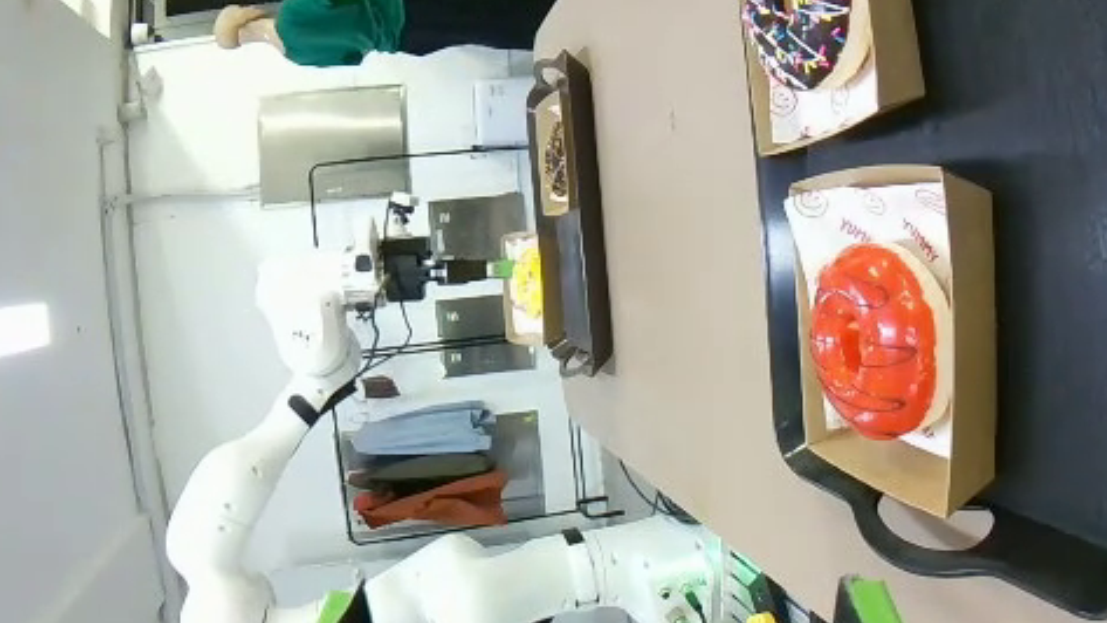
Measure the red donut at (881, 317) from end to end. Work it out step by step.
Actual span ≈ 8.7 cm
Edges: (879, 244), (879, 439)
Span in the image = 439 − 244 = 195 px
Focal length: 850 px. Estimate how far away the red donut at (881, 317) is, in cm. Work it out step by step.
Depth = focal length × actual span ÷ span in the image = 850 × 8.7 ÷ 195 = 37.9 cm
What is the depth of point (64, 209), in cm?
329.9
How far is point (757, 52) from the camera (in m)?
0.445
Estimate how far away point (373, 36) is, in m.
2.886
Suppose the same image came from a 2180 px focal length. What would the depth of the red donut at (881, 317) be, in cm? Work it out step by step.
Depth = focal length × actual span ÷ span in the image = 2180 × 8.7 ÷ 195 = 97.3 cm
